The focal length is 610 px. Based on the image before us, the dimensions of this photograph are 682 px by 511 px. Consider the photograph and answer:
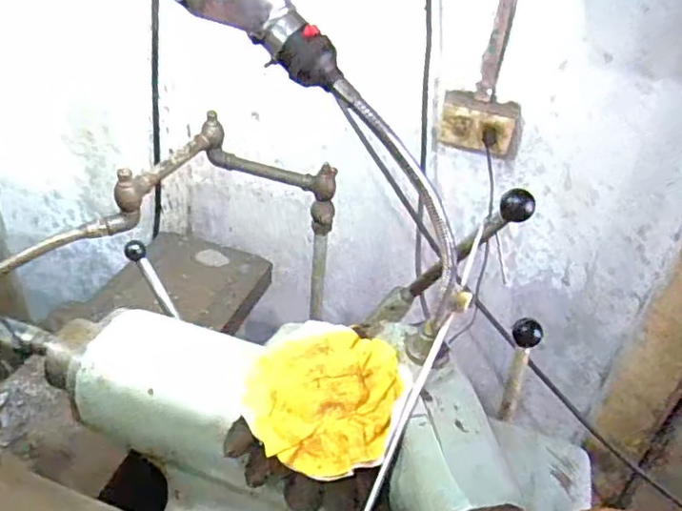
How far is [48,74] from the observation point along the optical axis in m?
1.31

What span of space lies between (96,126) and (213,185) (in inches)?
11.35

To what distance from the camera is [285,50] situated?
0.42 m

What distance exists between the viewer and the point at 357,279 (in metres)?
1.30

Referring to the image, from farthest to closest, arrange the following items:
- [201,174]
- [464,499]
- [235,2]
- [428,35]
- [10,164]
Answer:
[10,164], [201,174], [428,35], [464,499], [235,2]

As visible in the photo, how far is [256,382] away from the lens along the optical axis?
0.57 metres

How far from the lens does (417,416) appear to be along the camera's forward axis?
525mm

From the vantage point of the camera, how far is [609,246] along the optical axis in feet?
3.57

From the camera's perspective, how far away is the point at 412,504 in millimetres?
503

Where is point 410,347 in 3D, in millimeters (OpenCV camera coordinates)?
(65, 87, 577)

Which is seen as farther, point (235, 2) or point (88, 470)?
point (88, 470)

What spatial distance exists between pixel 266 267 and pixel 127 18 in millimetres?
611

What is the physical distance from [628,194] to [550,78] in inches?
9.33

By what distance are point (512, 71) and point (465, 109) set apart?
9.1 cm

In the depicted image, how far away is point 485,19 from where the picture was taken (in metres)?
0.93

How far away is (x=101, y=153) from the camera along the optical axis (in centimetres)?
134.2

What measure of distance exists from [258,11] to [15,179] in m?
1.27

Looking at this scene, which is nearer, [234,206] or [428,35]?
[428,35]

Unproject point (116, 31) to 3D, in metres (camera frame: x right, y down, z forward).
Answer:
(-0.454, -0.453, 1.242)

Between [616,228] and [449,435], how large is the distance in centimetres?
70.5

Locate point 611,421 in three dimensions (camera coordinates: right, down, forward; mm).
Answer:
(555, 342, 1260)

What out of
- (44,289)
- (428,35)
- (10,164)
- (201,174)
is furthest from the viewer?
(44,289)

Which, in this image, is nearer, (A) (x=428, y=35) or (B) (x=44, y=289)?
(A) (x=428, y=35)
